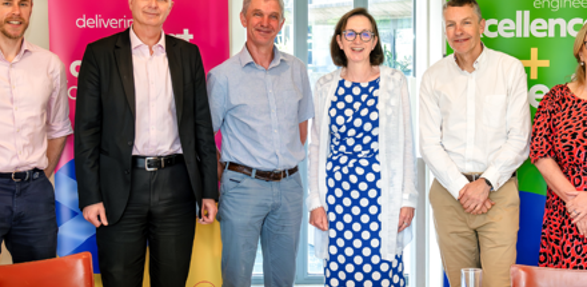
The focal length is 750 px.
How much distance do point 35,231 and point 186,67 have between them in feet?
3.31

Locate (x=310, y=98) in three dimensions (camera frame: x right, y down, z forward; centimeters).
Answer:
(9, -25, 409)

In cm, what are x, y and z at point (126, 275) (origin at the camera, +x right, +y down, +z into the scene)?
(-77, 61, 360)

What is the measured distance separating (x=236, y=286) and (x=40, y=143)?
1.14m

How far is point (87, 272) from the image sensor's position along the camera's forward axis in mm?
2555

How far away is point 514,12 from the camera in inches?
169

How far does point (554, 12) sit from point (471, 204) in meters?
1.42

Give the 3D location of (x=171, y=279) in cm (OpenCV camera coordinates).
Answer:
(-57, 64, 362)

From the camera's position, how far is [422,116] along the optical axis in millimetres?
3768

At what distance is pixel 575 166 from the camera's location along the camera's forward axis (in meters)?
3.35

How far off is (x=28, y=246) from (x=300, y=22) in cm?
323

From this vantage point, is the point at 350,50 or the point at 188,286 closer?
the point at 350,50

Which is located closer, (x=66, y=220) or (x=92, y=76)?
(x=92, y=76)

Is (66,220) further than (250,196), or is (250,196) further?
(66,220)

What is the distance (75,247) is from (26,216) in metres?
0.95

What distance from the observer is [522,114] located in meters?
3.62

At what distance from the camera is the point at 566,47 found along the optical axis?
4.24m

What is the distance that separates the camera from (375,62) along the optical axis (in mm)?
3733

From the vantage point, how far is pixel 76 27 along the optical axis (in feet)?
14.5

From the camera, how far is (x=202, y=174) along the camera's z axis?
362 centimetres

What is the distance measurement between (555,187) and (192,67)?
1796 millimetres
